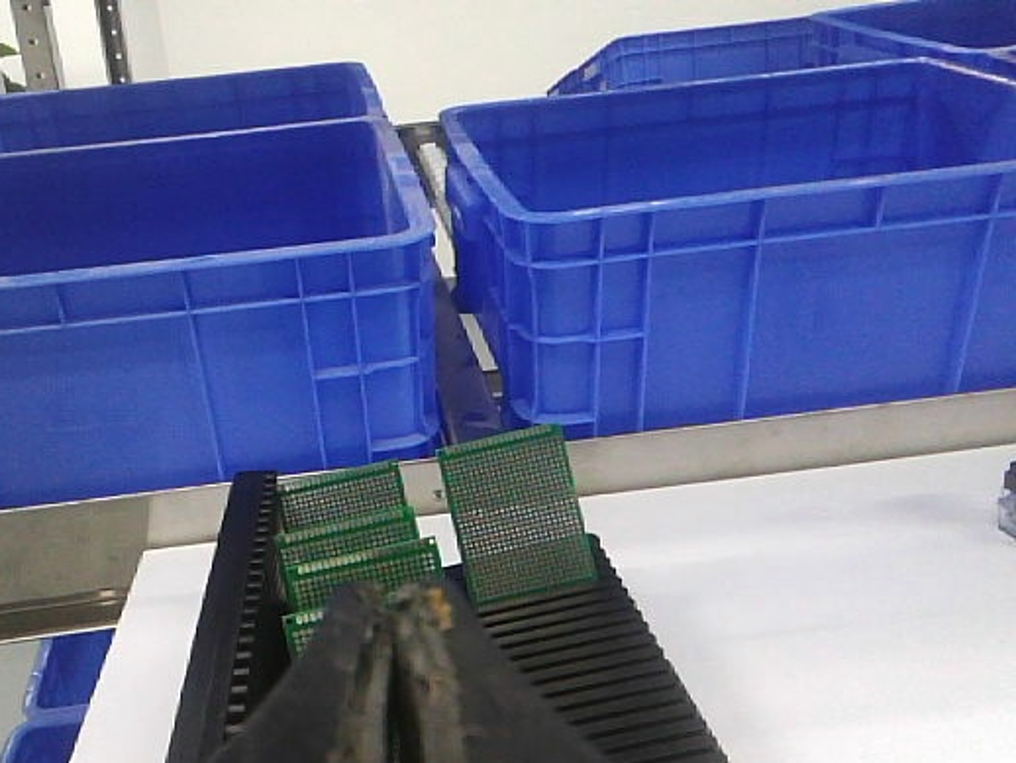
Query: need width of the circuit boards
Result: Roughly 2.3 in
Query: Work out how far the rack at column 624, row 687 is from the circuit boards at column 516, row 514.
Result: Roughly 3.9 in
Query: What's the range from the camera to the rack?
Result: Roughly 14.6 in
